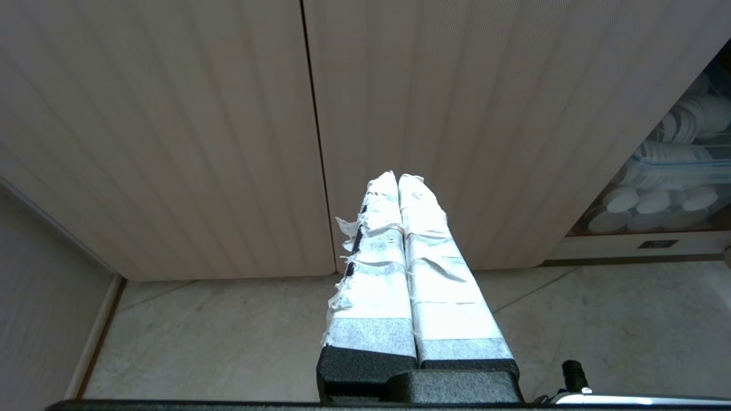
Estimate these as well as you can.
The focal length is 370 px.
The range offset of pixel [549, 240] beyond pixel [320, 182] is 16.8 cm.
The distance from pixel [395, 53] to pixel [32, 99] is 38.7 cm.
The camera sees pixel [498, 240] at a depth of 67.9 cm.
Going straight from pixel [320, 182] to pixel [549, 240] covers 44.7 cm.
The z-distance from the camera to pixel [395, 53] is 36.1 cm.
Seen from the camera, of pixel [148, 381] and pixel [32, 99] the further one is pixel [148, 381].
Looking through the camera, pixel [558, 261] is about 84.6 cm away.
